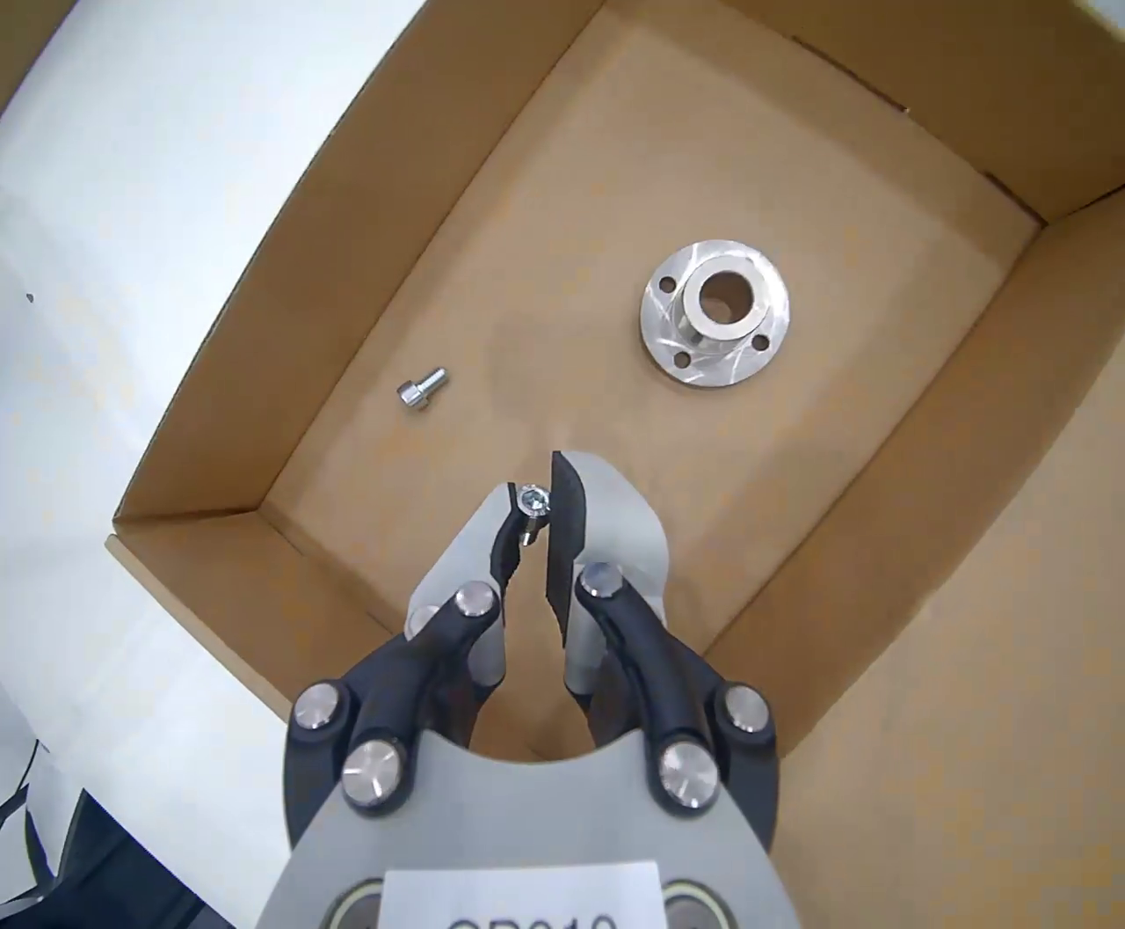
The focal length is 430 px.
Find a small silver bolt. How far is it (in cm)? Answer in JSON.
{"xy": [416, 395], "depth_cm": 17.6}
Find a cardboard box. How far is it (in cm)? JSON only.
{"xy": [927, 169], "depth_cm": 14.8}
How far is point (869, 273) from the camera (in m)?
0.155
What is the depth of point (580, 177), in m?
0.170
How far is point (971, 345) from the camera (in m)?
0.144
